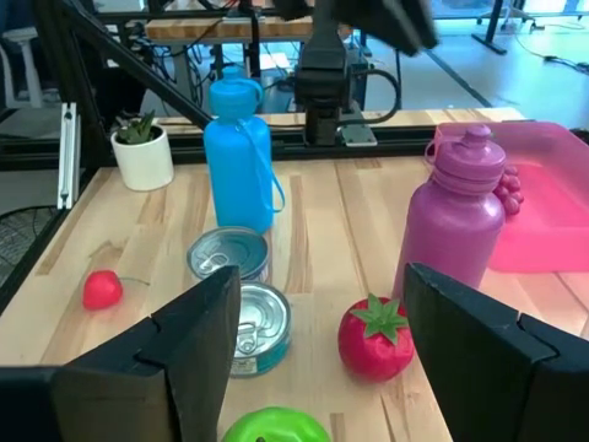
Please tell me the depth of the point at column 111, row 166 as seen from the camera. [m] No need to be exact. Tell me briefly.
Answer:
Close to 0.63 m.
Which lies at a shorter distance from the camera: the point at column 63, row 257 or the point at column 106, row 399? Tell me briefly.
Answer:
Going with the point at column 106, row 399.
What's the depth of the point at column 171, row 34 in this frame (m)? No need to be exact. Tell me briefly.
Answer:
1.48 m, roughly.
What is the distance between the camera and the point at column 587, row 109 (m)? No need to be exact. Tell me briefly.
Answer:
Roughly 2.91 m.
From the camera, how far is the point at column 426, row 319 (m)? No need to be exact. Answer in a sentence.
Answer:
It's 0.10 m away.
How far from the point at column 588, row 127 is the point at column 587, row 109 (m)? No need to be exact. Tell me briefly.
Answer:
Around 0.33 m.
